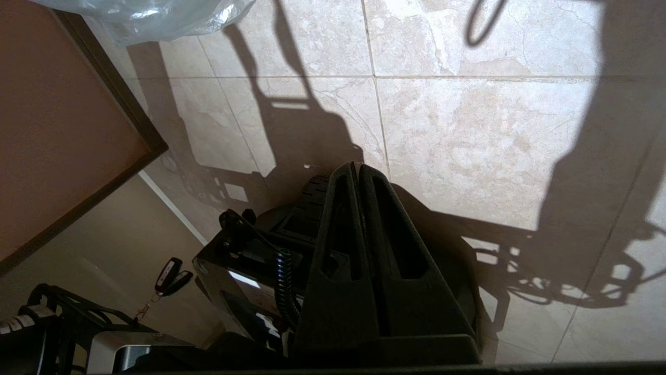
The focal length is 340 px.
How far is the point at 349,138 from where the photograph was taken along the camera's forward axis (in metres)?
0.548

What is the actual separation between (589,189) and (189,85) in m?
0.684

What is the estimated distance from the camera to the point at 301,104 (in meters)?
0.549

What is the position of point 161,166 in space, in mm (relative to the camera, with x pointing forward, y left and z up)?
(977, 503, 64)

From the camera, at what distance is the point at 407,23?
15.11 inches

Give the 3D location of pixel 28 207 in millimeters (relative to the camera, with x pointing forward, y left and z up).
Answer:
(657, 603, -36)

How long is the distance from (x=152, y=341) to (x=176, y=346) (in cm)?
3.5

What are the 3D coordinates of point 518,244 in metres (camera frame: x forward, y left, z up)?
(0.530, -0.294, -0.089)

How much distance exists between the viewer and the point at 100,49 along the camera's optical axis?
71.1cm

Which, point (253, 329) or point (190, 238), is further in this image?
point (190, 238)

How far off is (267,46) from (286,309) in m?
0.375

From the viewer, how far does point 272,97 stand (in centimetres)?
57.0

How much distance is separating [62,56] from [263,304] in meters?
0.642

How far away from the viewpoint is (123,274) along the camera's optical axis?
102.9 centimetres

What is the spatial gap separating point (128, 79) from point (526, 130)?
79.7 centimetres

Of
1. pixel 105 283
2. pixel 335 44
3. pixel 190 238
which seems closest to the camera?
pixel 335 44

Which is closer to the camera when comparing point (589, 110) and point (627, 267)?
point (589, 110)

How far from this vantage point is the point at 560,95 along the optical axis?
358 mm

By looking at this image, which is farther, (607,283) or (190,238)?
(190,238)

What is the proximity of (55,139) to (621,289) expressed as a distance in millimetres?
1048

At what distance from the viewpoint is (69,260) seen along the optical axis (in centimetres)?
91.2

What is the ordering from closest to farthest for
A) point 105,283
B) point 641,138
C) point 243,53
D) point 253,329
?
point 641,138
point 243,53
point 253,329
point 105,283

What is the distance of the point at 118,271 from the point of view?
1016mm
